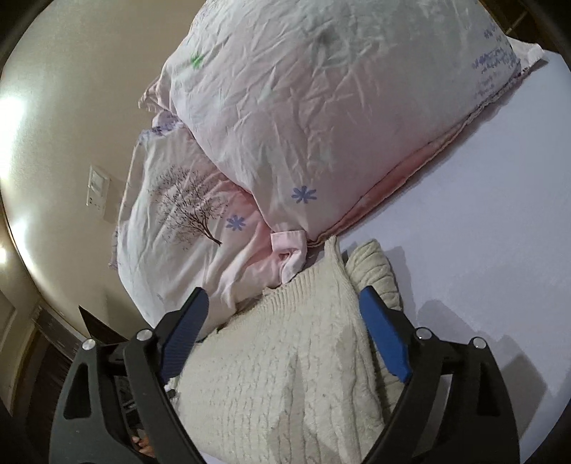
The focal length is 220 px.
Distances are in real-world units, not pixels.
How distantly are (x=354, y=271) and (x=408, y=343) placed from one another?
111 mm

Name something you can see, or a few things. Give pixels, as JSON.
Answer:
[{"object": "switch plate", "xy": [97, 193]}]

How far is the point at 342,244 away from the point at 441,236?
0.122 m

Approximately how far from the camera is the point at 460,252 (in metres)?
0.115

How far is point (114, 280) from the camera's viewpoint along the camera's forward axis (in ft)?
2.262

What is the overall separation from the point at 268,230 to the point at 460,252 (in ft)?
0.792

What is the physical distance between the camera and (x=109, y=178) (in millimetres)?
412

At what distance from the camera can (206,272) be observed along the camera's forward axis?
319mm

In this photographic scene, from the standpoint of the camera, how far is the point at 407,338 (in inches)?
2.74

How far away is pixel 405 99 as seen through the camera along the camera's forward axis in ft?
0.447

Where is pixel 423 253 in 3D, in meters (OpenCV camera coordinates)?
(0.102, 0.013, 0.145)

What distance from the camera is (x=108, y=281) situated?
27.69 inches

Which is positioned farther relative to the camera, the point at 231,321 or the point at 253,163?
the point at 231,321

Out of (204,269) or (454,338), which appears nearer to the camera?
(454,338)

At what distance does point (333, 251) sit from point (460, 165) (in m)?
0.154

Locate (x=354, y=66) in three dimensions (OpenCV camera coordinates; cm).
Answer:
(5.1, -13.1, 12.8)

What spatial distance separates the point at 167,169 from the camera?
0.920 feet

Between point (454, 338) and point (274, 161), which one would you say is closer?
point (454, 338)
